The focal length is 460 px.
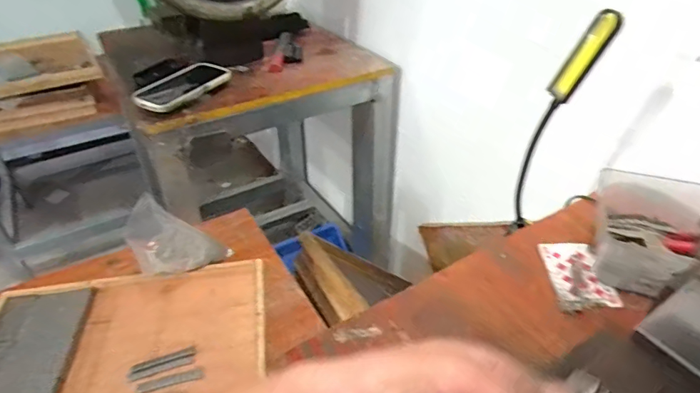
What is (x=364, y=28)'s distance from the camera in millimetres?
1027

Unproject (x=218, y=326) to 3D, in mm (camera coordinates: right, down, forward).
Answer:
(-200, 198, 698)

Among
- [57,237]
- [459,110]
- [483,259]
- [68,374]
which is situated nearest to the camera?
[483,259]

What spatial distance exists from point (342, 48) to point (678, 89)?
0.671 m

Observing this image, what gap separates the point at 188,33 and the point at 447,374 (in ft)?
3.111

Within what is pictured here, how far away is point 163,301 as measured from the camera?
29.18 inches

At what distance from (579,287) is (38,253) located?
5.167 ft

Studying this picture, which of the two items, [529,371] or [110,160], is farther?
[110,160]

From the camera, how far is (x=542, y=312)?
435mm

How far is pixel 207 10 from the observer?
842 millimetres

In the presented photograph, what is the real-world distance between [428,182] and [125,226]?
102.1 cm

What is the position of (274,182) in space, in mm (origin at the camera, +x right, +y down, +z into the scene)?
(-281, -51, 1701)

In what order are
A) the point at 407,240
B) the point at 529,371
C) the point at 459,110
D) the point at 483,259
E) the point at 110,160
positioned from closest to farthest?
the point at 529,371 < the point at 483,259 < the point at 459,110 < the point at 407,240 < the point at 110,160

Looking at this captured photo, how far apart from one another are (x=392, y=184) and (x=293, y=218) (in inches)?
20.89

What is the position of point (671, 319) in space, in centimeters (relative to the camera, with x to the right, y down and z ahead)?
(19.8, 7.6, 27.8)

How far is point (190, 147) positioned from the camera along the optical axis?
79.0 cm

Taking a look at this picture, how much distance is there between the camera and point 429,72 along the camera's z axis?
96.8cm

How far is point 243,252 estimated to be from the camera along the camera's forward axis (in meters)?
0.862

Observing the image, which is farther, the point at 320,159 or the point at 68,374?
the point at 320,159

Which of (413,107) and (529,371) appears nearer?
(529,371)

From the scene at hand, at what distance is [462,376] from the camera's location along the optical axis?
0.649ft

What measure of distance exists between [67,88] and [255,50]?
2.113ft

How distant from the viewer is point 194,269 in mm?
761
